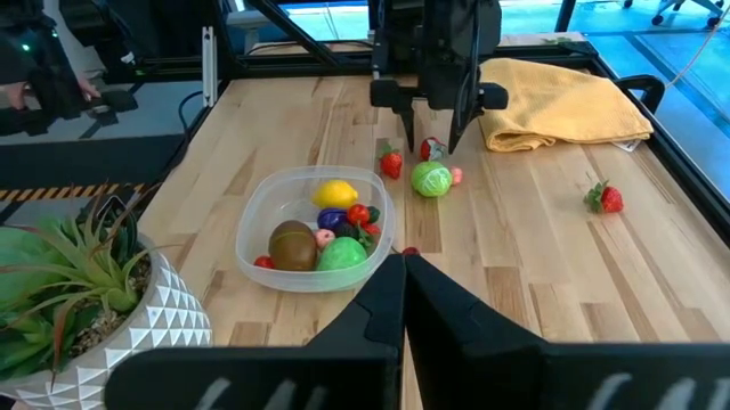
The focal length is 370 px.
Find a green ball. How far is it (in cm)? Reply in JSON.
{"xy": [429, 177], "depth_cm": 46.6}
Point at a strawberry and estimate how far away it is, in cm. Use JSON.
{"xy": [605, 201], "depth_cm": 44.2}
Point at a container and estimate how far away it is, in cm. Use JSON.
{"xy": [280, 203], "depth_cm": 49.6}
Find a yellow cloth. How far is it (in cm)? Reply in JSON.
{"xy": [568, 106], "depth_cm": 56.0}
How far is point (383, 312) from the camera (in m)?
0.069
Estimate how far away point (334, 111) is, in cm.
65.6
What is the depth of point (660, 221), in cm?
44.0
